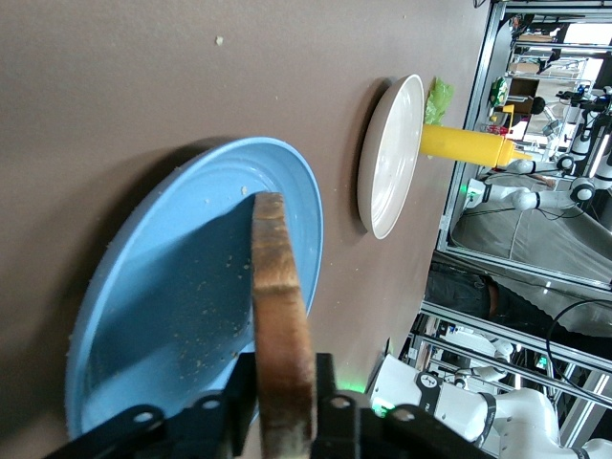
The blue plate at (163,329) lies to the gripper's left.
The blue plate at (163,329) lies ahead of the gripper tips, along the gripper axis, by 3 centimetres.
